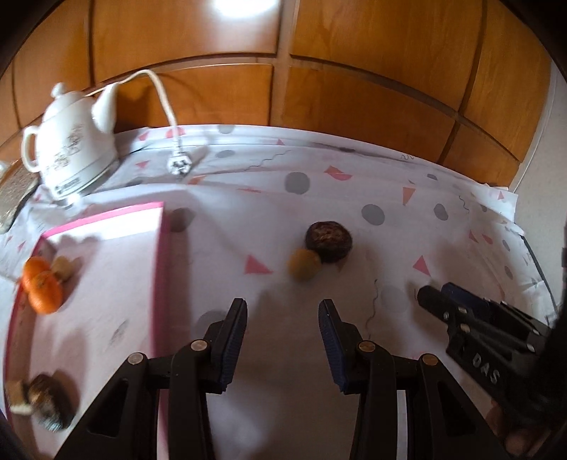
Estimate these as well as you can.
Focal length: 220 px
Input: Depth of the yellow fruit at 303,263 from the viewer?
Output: 16.7 centimeters
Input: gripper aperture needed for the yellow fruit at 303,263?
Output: 2.8 centimeters
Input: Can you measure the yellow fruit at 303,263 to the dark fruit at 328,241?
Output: 3.4 centimeters
